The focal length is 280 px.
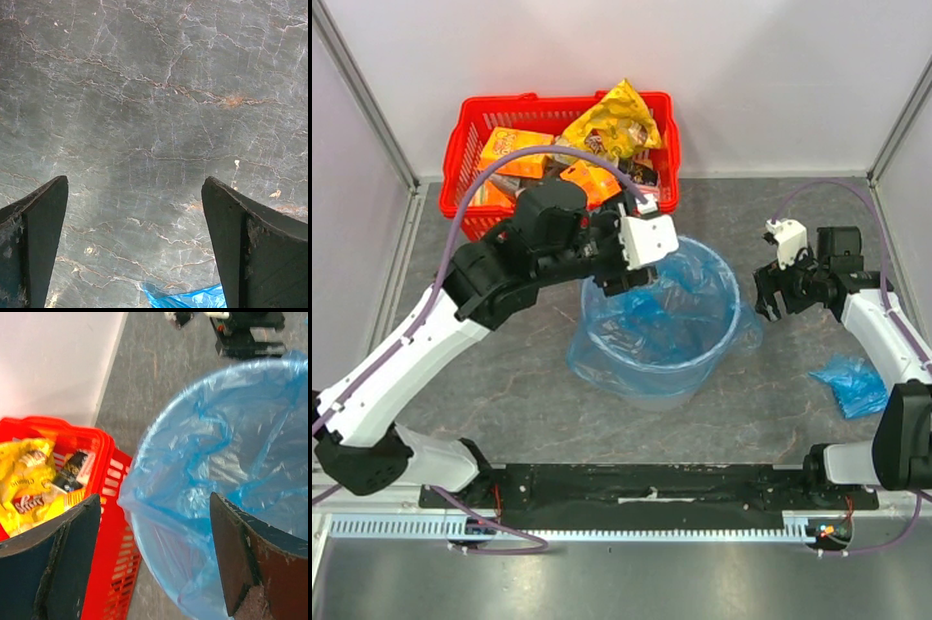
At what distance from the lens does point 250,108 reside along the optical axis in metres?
0.249

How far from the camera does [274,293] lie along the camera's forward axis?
0.077m

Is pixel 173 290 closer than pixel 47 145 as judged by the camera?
No

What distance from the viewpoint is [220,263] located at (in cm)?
12.1

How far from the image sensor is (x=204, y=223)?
26.5cm

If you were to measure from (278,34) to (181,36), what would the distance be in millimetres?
84

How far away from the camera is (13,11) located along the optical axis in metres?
0.228

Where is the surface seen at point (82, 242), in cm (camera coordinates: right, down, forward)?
(-7.0, 8.6, 26.4)

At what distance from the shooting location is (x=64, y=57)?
0.236 metres

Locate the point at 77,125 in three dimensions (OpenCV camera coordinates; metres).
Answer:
(-0.070, -0.026, 0.246)

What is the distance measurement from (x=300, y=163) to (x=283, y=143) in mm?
26

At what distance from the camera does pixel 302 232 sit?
0.078 m

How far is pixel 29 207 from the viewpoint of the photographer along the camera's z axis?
0.322 ft

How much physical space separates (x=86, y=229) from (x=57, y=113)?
0.113 meters

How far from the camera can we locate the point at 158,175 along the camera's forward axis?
0.256 m

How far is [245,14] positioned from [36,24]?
18.0cm

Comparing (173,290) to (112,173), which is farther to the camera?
(173,290)

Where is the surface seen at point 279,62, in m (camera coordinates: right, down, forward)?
(0.109, -0.080, 0.244)

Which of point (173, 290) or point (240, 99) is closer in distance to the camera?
point (240, 99)

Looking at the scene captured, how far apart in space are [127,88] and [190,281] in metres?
0.196

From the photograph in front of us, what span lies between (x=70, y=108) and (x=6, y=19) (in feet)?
0.309
